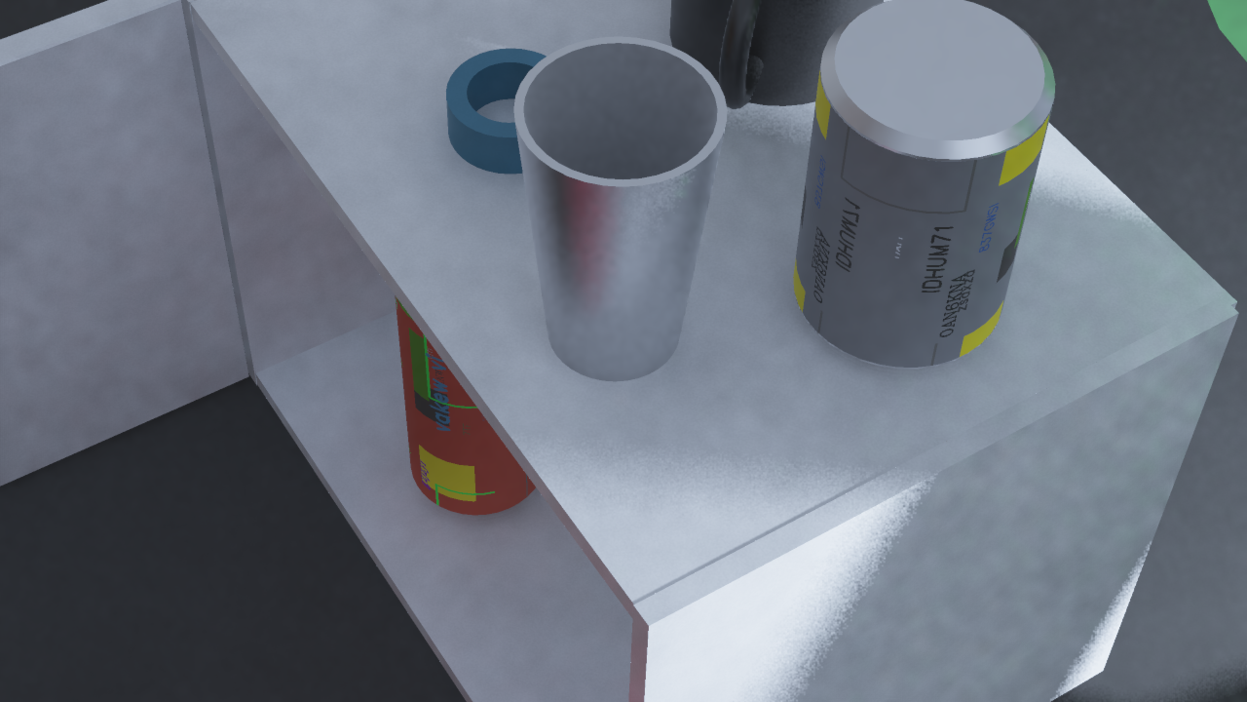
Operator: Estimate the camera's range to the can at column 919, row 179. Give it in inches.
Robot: 25.9 in
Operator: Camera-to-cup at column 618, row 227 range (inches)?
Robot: 25.8 in
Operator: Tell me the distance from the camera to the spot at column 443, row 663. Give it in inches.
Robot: 36.7 in
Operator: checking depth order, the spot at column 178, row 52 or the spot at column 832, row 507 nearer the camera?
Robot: the spot at column 832, row 507
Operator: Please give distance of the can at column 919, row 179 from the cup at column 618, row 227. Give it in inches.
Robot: 3.7 in
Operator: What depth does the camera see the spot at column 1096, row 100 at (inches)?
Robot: 46.1 in
